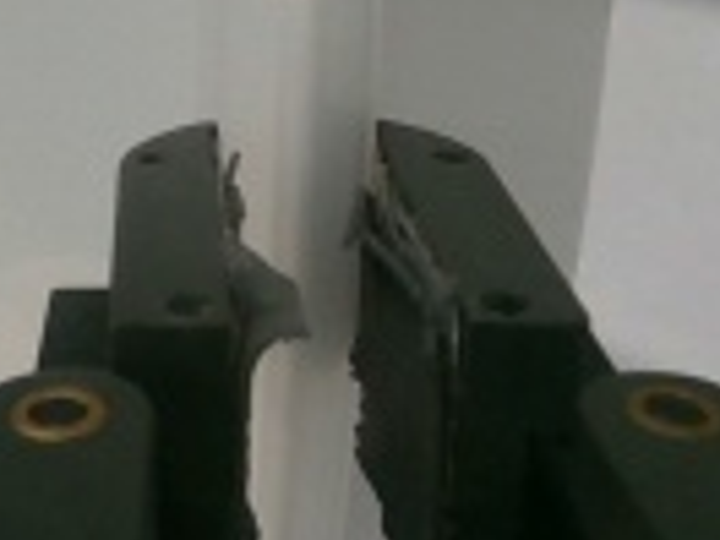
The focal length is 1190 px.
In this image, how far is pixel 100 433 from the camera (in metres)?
0.07

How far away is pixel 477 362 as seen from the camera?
0.246 ft

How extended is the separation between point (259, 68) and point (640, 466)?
0.162 feet

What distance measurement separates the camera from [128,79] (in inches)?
5.00

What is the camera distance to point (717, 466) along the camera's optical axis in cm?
6.8

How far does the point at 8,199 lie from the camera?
15.4cm

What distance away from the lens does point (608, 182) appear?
0.814ft

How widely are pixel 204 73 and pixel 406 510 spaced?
0.05 metres

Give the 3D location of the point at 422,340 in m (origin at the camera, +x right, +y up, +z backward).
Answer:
(0.004, -0.005, -0.083)

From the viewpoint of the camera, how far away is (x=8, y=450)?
0.07m

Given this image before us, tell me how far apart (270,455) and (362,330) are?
1.5 cm

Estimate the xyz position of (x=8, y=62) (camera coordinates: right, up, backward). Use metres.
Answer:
(-0.045, 0.026, -0.145)

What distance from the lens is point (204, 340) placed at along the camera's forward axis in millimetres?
75

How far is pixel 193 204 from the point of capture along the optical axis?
90 mm

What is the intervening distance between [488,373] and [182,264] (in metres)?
0.02

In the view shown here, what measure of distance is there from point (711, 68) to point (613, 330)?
62mm

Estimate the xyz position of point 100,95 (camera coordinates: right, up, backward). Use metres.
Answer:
(-0.030, 0.020, -0.133)
